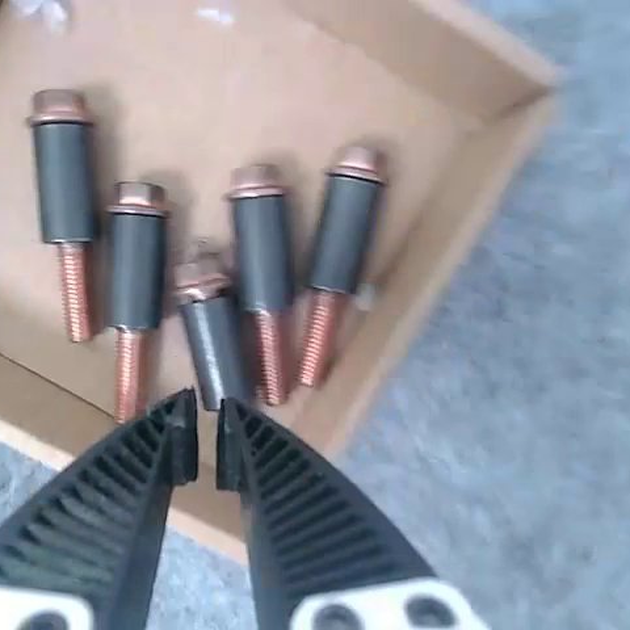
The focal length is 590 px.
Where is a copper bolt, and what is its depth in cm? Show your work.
Location: (326, 302)
Opposite edges: (313, 386), (329, 291)
Size in pixels = √((329 − 313)² + (386 − 291)²) = 96 px
Physical size ≈ 3.2 cm
Distance = focal length × physical size ÷ size in pixels = 590 × 3.2 ÷ 96 = 19.7 cm
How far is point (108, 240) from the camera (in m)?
0.20
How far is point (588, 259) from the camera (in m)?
0.20
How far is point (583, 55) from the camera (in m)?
0.20
